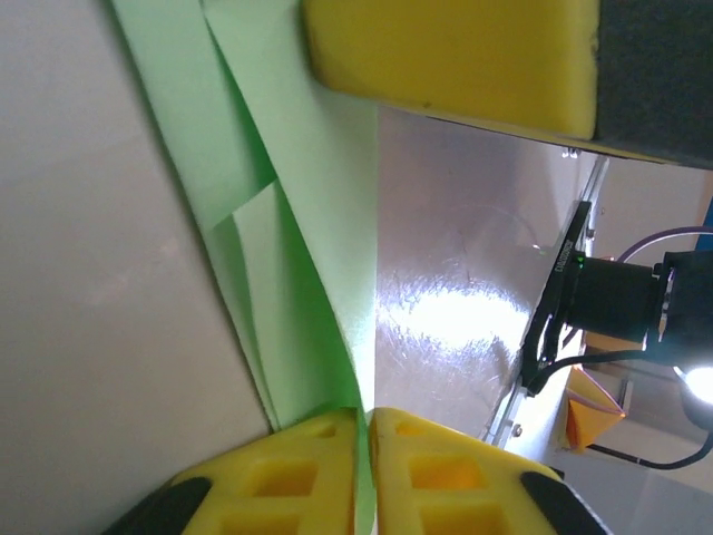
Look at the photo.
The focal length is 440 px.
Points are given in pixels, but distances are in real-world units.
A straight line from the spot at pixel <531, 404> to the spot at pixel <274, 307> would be 36 centimetres long.
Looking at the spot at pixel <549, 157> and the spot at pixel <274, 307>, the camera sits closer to the spot at pixel <274, 307>.
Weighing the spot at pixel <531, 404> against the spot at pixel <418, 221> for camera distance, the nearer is the spot at pixel <418, 221>.
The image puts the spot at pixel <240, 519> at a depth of 6 centimetres.
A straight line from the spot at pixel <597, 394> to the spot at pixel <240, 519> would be 76 centimetres long.
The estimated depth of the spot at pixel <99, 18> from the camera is 4 centimetres.
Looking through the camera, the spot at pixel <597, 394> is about 69 centimetres away.
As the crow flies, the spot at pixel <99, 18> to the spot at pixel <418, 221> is 9 centimetres.
